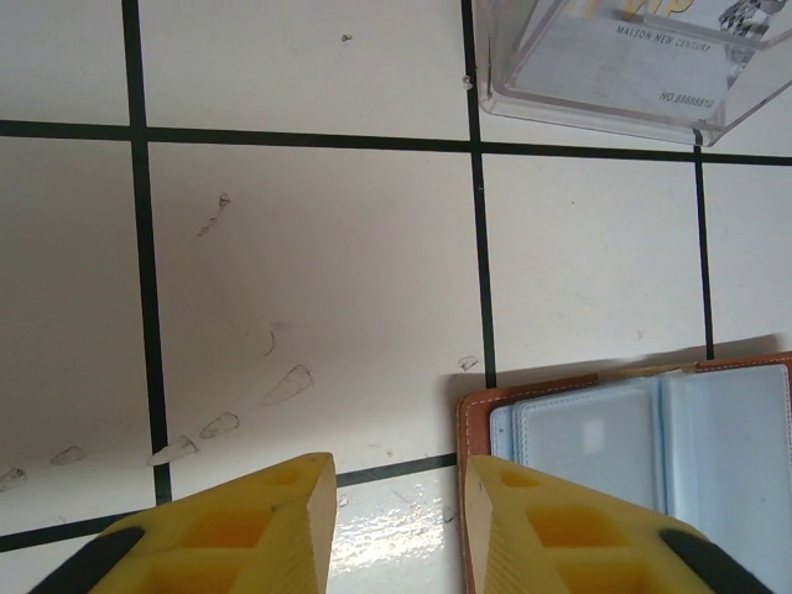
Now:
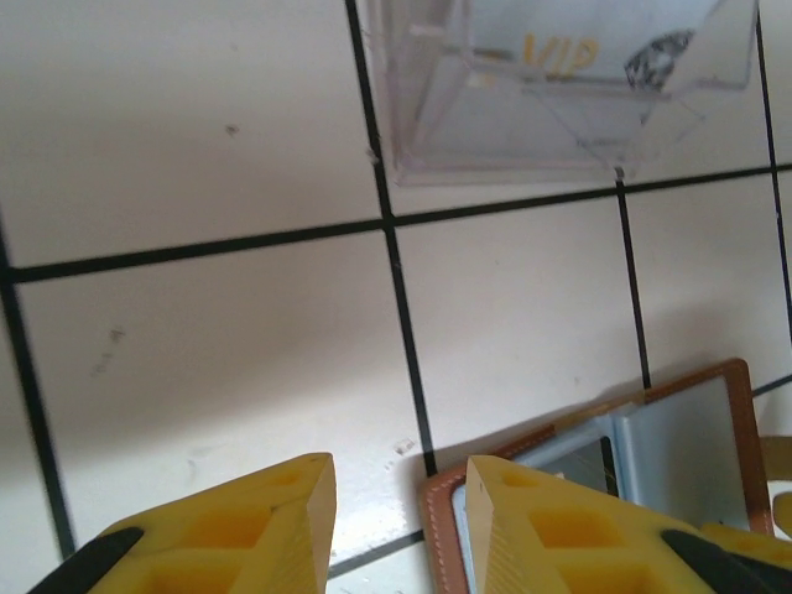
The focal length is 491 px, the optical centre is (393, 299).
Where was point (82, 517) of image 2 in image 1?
[171, 366]
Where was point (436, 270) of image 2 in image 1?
[515, 200]
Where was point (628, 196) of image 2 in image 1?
[704, 164]
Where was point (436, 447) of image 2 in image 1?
[497, 369]
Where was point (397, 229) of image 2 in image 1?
[484, 155]
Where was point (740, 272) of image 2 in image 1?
out of view
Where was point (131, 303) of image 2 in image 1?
[240, 178]
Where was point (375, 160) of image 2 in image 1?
[469, 86]
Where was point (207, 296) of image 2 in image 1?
[306, 184]
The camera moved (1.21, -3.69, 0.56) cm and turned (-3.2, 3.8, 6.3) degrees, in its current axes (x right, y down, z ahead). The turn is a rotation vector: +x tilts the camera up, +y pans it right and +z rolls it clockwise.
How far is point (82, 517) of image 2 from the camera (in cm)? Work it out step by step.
Same point in image 1: (171, 366)
Lens distortion: small
Without the rotation = (171, 366) rotated by (3.2, -3.8, -6.3) degrees = (140, 366)
Parallax in y = 366 - 517 = -151 px
Pixels from centre = 366 - 299 = 67 px
Depth = (focal length * move down - pixels from centre * move ahead) / parallax = (491 * (-3.69) - 67 * 0.56) / (-151) = (-1811.79 - 37.52) / (-151) = -1849.31 / (-151) = 12.2 cm
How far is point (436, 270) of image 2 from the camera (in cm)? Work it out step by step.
Same point in image 1: (515, 200)
Lens distortion: small
Without the rotation = (515, 200) rotated by (3.2, -3.8, -6.3) degrees = (469, 162)
Parallax in y = 162 - 270 = -108 px
Pixels from centre = 162 - 299 = -137 px
Depth = (focal length * move down - pixels from centre * move ahead) / parallax = (491 * (-3.69) - (-137) * 0.56) / (-108) = (-1811.79 - (-76.72)) / (-108) = -1735.07 / (-108) = 16.1 cm
